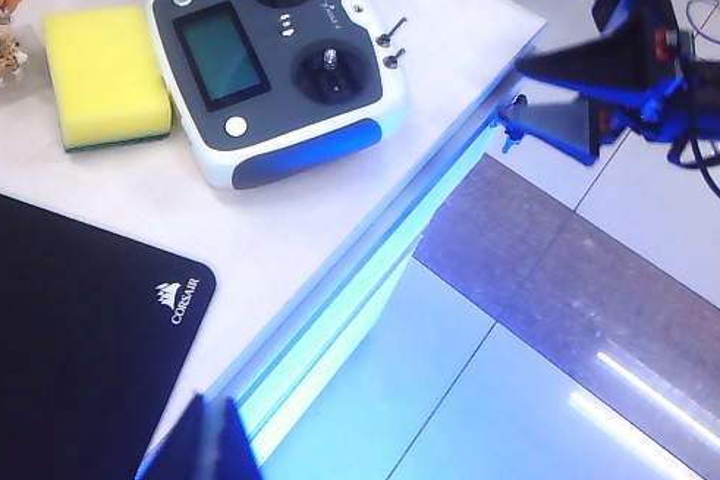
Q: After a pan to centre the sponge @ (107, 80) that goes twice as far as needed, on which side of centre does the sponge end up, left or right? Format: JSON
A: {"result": "right"}
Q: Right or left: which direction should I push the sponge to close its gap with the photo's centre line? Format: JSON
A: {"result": "right"}
